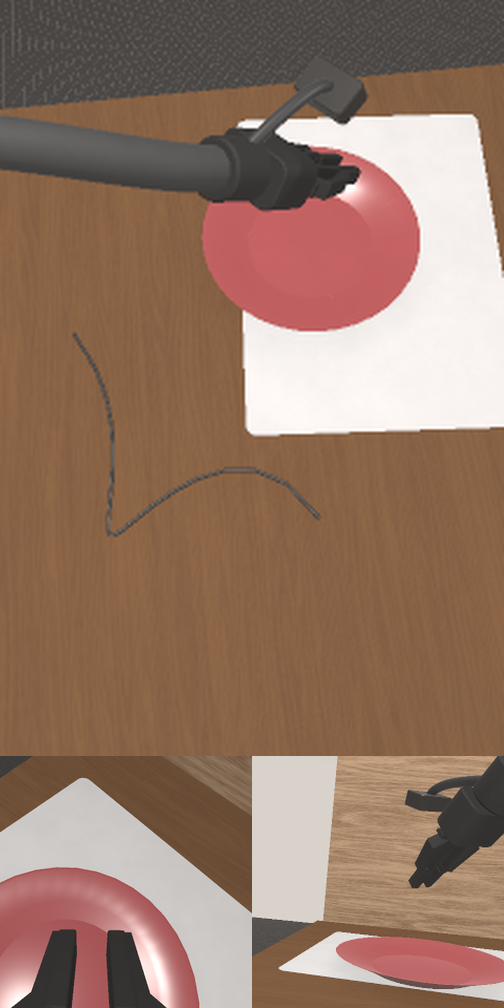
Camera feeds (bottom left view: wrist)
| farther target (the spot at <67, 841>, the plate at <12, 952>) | spot at <67, 841> |
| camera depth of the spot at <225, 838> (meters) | 0.358 |
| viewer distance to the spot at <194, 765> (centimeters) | 51.1 |
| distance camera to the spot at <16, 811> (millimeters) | 280 |
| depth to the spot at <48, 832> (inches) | 11.0 |
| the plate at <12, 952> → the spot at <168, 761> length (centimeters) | 38.7 |
